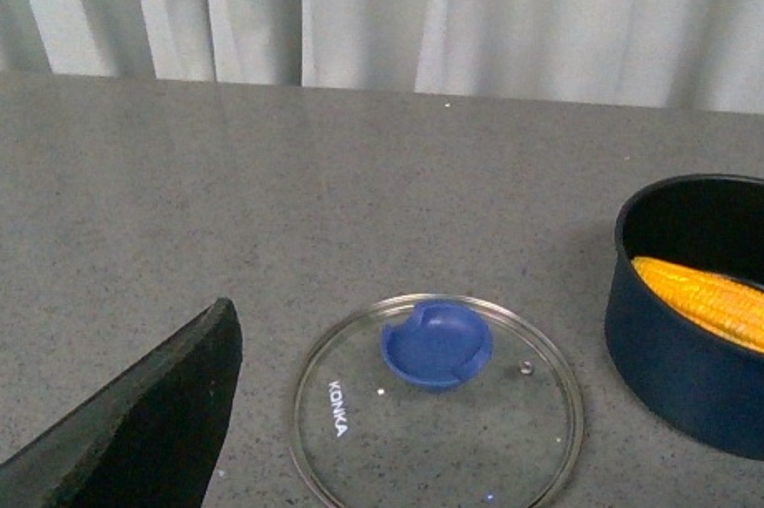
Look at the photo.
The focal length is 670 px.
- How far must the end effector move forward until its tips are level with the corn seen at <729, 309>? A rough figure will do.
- Looks like 21 centimeters.
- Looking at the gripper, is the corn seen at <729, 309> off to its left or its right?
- Right.
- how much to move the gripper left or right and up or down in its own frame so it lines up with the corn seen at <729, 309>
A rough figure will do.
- Shift 16 centimeters to the right and 18 centimeters down.
